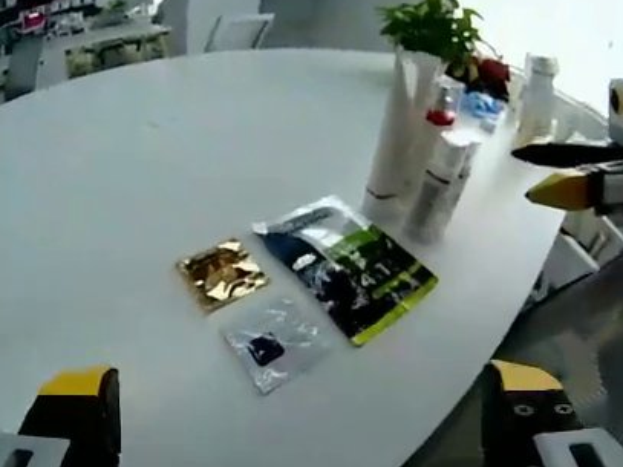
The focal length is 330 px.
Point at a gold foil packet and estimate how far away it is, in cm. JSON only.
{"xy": [221, 273], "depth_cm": 27.9}
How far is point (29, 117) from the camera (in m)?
0.544
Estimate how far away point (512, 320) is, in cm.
25.9
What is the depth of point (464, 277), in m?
0.301
